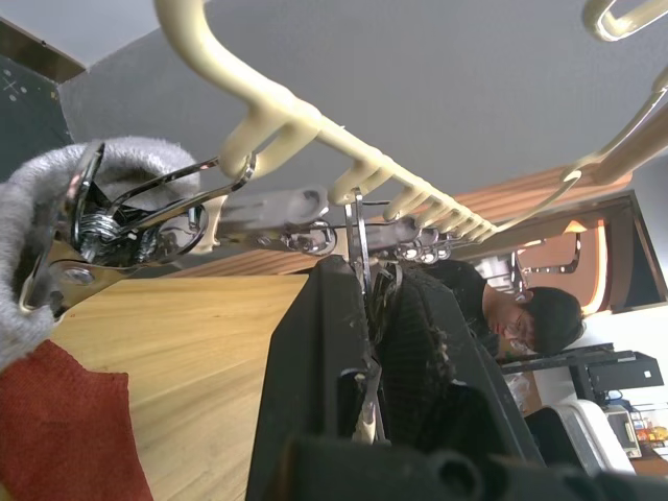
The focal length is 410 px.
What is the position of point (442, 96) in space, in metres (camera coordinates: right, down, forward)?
(0.174, -0.241, 0.655)

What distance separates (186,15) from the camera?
0.256 feet

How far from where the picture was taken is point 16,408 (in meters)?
0.235

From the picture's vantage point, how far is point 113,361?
0.304 metres

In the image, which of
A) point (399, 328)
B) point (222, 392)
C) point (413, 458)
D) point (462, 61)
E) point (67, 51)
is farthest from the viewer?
point (67, 51)

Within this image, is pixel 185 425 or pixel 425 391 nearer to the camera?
pixel 425 391

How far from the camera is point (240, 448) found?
373mm

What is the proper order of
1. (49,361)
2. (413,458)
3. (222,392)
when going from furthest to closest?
(222,392) → (49,361) → (413,458)

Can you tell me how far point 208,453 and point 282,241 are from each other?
0.974ft

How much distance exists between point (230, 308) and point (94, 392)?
0.180 meters

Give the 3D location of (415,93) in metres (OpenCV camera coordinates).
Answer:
(0.135, -0.252, 0.671)

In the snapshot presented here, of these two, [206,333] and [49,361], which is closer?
[49,361]

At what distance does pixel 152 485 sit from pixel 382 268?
29.2 cm

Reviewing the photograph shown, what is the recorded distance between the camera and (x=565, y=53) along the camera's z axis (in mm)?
570

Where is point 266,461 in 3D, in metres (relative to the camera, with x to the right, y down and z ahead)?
(-0.010, 0.031, 0.061)

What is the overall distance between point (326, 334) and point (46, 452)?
261 millimetres

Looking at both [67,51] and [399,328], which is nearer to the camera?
[399,328]

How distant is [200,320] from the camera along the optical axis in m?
0.401

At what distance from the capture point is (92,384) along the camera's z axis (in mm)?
278

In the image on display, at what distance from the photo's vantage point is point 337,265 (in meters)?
0.085

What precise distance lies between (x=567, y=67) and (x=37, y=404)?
0.692 meters

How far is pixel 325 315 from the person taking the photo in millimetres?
70

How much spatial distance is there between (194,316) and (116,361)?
96 millimetres
